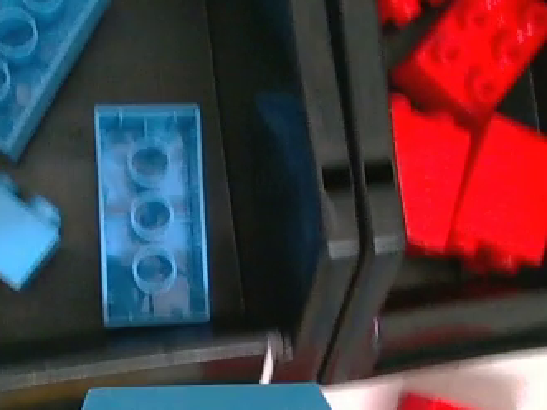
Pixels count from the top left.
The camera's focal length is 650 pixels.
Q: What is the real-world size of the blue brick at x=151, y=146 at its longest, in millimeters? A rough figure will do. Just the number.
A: 65
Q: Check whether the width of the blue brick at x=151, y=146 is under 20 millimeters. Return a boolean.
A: False
